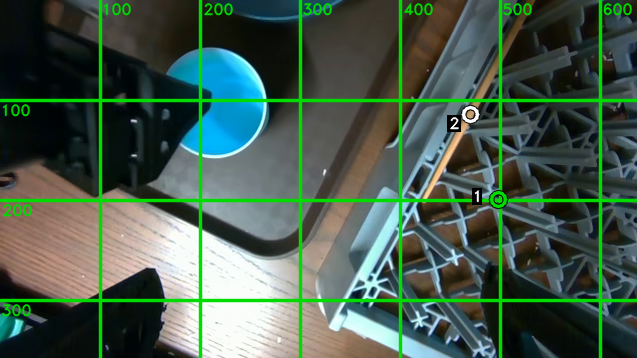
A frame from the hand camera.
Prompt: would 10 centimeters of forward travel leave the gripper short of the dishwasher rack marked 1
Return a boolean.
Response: True

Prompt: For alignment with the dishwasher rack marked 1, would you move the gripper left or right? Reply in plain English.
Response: Hmm, right.

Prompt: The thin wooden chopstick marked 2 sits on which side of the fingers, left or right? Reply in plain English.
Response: right

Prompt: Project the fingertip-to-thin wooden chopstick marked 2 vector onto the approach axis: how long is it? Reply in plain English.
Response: Roughly 15.1 centimeters ahead of the tips.

